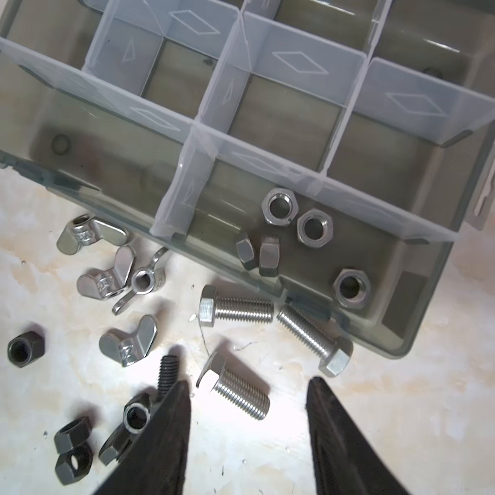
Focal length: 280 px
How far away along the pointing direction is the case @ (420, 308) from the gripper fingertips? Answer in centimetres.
Roughly 5.7 cm ahead of the tips.

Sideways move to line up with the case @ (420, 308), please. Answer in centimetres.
Around 9.1 cm right.

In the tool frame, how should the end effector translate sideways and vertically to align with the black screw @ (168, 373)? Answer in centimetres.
Move the gripper 5.9 cm left and 7.6 cm down.

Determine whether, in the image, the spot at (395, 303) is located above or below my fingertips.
The spot at (395, 303) appears above the fingertips in the image.

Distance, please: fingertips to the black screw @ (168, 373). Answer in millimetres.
That's about 120 mm.

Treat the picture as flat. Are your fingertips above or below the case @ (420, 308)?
The fingertips appear below the case @ (420, 308) in the picture.

